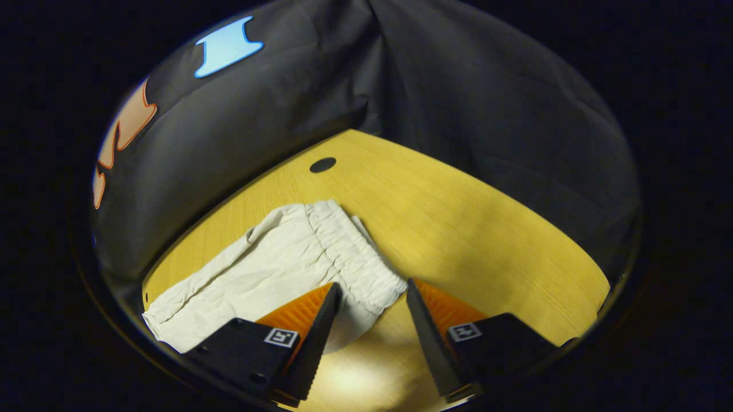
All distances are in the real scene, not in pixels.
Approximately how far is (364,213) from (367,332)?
15.1 centimetres

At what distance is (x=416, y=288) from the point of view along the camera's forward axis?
11.4 centimetres

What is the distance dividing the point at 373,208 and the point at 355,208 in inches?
0.92

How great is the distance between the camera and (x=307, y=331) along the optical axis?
0.07 meters

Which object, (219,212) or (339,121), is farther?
(339,121)

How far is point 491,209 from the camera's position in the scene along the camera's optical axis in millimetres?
184

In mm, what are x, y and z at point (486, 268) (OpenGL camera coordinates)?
(113, -62, -139)

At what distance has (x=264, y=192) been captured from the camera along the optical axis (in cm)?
32.0

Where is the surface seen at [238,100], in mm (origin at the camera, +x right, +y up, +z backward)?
(-261, 251, -234)

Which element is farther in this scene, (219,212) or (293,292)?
(219,212)

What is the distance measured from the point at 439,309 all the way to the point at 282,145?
46.0 centimetres

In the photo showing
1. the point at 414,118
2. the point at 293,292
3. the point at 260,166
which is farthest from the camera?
the point at 414,118

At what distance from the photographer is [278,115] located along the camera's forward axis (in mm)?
324

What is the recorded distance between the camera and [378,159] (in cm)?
30.8

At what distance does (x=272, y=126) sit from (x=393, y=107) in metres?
0.37

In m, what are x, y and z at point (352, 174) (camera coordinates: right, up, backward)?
(-0.024, 0.066, -0.291)

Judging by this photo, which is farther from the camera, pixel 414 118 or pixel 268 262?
pixel 414 118

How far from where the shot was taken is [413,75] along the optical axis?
38.3cm

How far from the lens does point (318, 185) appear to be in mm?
290

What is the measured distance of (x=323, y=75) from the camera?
1.009 feet

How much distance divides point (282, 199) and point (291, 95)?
26.5 centimetres

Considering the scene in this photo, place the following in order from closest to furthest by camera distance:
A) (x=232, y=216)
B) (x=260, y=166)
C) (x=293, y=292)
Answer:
(x=293, y=292) < (x=232, y=216) < (x=260, y=166)

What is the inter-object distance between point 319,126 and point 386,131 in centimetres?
23.0
